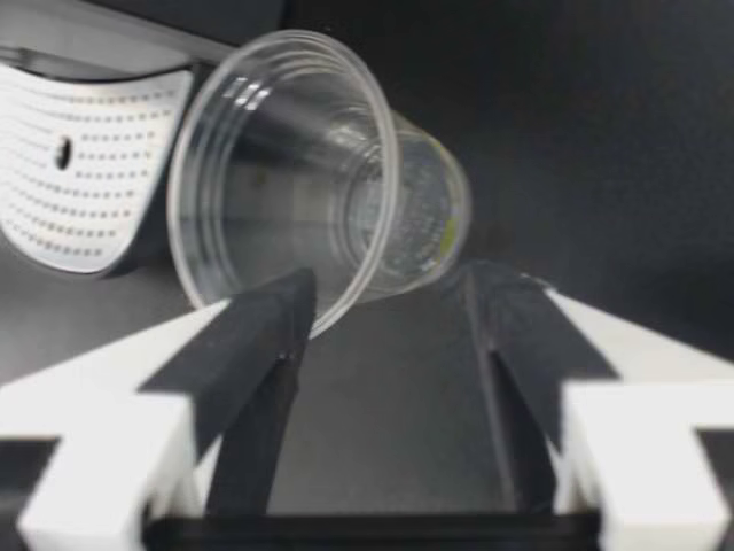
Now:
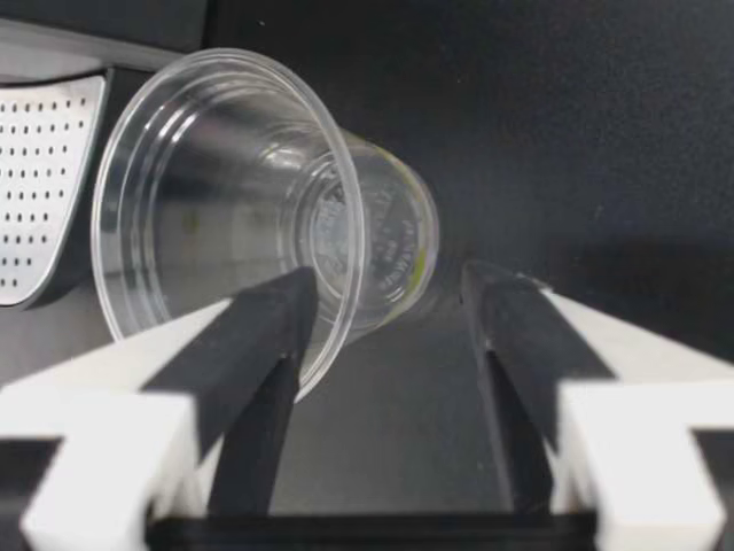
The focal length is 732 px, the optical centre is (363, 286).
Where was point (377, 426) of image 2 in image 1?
[407, 383]
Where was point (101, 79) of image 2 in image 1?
[187, 73]
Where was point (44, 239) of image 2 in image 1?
[127, 213]
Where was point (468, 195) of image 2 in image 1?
[497, 175]
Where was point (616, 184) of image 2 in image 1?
[626, 162]
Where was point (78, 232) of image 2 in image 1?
[157, 203]
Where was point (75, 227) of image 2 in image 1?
[155, 199]
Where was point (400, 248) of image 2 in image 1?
[437, 222]
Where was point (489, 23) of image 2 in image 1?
[522, 26]
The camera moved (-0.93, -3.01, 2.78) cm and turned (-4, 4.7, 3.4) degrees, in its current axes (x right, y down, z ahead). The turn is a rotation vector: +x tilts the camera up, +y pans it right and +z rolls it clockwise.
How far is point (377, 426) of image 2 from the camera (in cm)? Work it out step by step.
Same point in image 1: (407, 383)
Lens distortion: small
Corrected for the turn = (407, 383) rotated by (4, -4.7, -3.4) degrees = (351, 330)
Disparity in y = 330 - 426 = -96 px
Pixels from centre = 330 - 286 = 44 px
Depth = (focal length · move down - pixels from centre · move ahead) / disparity = (732 · (-3.01) - 44 · 2.78) / (-96) = (-2203.32 - 122.32) / (-96) = -2325.64 / (-96) = 24.2 cm
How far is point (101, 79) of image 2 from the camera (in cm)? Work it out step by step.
Same point in image 1: (187, 73)
Lens distortion: small
Corrected for the turn = (187, 73) rotated by (4, -4.7, -3.4) degrees = (103, 24)
Disparity in y = 24 - 79 = -55 px
Pixels from centre = 24 - 286 = -262 px
Depth = (focal length · move down - pixels from centre · move ahead) / disparity = (732 · (-3.01) - (-262) · 2.78) / (-55) = (-2203.32 - (-728.36)) / (-55) = -1474.96 / (-55) = 26.8 cm
